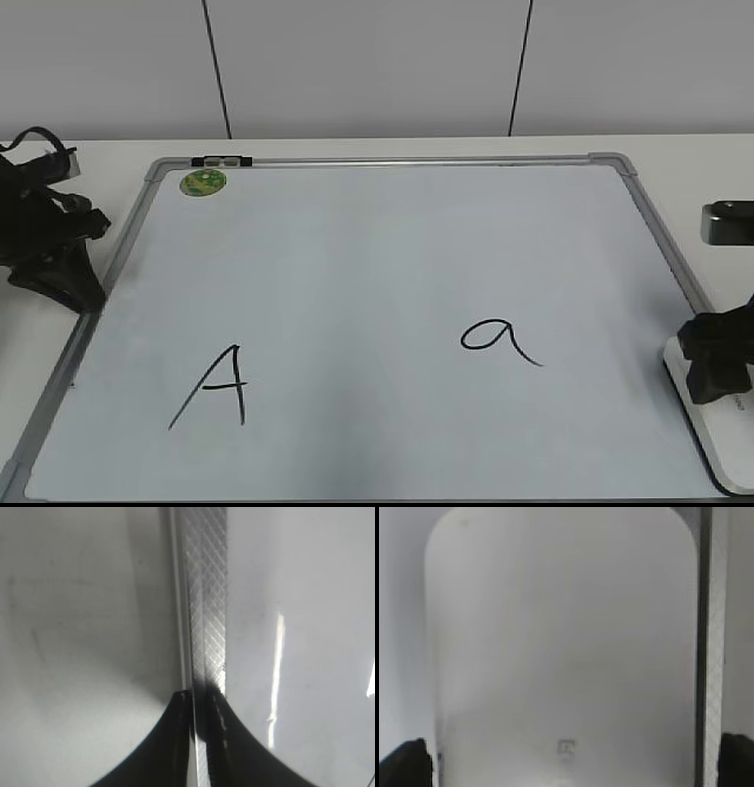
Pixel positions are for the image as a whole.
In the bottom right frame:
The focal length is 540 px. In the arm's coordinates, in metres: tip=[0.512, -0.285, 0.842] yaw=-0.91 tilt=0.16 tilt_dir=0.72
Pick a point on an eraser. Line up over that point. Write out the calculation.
Eraser: at (564, 716)
Spot straight below the gripper: (571, 750)
Gap right in the picture ~ -0.001 m
Gap up in the picture ~ 0.008 m
Picture right, in the arm's axes = (cos(yaw), sin(yaw)) = (cos(-0.91), sin(-0.91)) = (0.614, -0.790)
Picture up, in the arm's axes = (-sin(yaw), cos(yaw)) = (0.790, 0.614)
Move = gap right * picture right + gap up * picture up = -0.001 * (0.614, -0.790) + 0.008 * (0.790, 0.614) = (0.006, 0.006) m
Target = tip + move = (0.512, -0.285) + (0.006, 0.006) = (0.518, -0.279) m
Length of the move = sqrt(0.006**2 + 0.006**2) = 0.008 m
Already lined up (within 0.02 m)? 0.008 < 0.02, so yes
